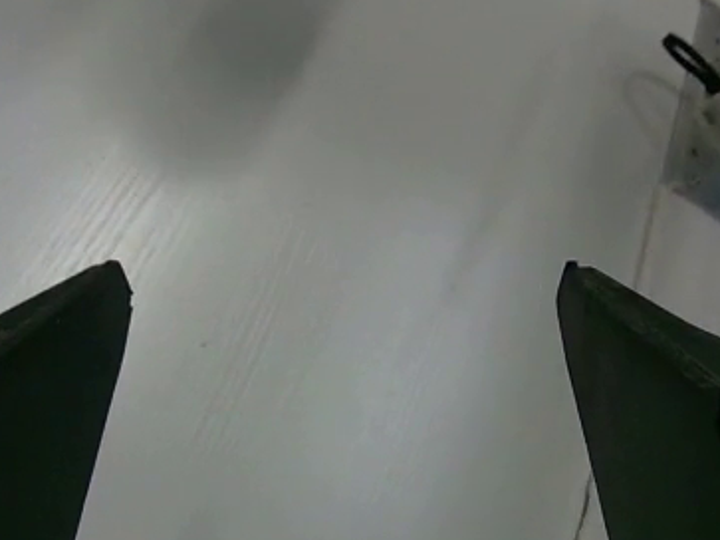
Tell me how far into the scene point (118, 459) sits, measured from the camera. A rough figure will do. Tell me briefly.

In camera coordinates, point (118, 459) has a depth of 0.37m.

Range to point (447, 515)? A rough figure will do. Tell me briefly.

Point (447, 515) lies at roughly 0.43m from the camera.

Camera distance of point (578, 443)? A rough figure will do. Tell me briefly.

Along the camera's viewing axis, point (578, 443) is 0.48m out.

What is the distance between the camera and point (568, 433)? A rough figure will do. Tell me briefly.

Point (568, 433) appears at a camera distance of 0.48m.

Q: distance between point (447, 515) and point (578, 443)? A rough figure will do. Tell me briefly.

Measured in 3D, the distance from point (447, 515) to point (578, 443) is 0.10m.

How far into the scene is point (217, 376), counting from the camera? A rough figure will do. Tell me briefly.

The z-distance from the camera to point (217, 376) is 0.40m.

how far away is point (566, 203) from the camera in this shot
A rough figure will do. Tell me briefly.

In camera coordinates, point (566, 203) has a depth of 0.52m.

